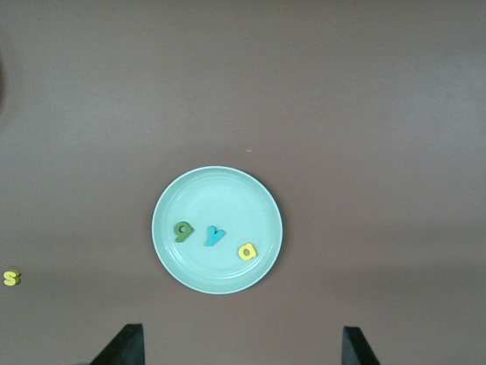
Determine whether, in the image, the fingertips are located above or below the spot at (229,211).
below
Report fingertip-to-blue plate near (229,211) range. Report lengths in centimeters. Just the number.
36.9
